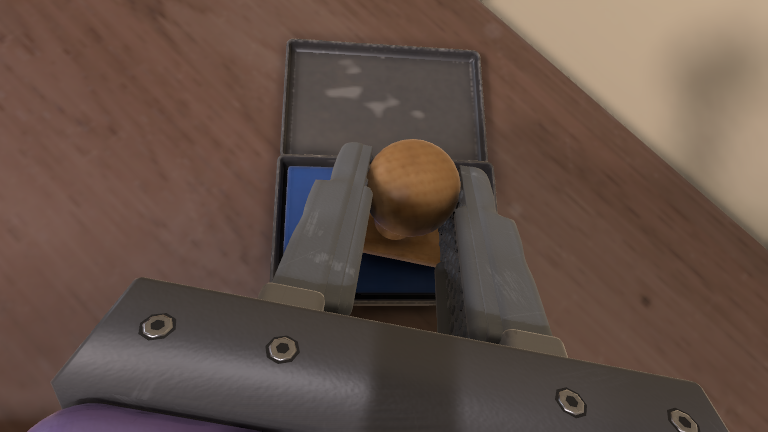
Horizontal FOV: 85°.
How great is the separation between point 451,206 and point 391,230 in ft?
0.068

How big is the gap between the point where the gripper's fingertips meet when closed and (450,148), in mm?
88

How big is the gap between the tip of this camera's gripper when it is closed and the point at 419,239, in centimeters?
3.5

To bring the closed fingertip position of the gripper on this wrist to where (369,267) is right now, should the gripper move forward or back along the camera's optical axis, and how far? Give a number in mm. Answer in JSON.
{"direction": "forward", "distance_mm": 45}

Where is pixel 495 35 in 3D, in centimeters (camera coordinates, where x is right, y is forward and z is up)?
(6.8, 25.8, 11.1)

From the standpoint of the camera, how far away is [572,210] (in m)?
0.233

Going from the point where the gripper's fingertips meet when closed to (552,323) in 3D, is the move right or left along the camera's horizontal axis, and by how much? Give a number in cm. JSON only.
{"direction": "right", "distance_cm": 7.8}

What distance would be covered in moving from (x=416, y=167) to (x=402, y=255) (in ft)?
0.209

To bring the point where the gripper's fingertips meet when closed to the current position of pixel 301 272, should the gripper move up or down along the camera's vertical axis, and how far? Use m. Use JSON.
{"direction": "down", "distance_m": 0.022}

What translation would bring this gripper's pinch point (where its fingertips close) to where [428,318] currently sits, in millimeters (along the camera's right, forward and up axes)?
(14, 56, -61)

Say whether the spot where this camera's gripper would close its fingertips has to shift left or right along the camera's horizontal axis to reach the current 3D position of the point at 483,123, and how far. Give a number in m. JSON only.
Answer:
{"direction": "right", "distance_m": 0.046}

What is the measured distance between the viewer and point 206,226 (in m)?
0.209

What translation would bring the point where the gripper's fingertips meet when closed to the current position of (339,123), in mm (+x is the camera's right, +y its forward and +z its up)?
(-33, 75, 40)

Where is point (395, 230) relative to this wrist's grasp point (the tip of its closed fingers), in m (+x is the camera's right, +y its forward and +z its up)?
(-0.005, -0.018, -0.015)

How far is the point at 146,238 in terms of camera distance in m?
0.204

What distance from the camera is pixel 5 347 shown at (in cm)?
18.6

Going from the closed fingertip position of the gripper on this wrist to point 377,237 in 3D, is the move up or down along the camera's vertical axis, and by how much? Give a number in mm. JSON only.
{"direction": "down", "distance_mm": 19}

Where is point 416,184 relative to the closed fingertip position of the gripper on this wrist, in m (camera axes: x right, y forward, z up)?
(0.001, -0.029, -0.001)

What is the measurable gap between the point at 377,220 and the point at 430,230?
0.017 m

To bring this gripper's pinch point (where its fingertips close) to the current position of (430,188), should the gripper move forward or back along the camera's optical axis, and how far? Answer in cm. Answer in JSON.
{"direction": "back", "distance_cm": 2.8}
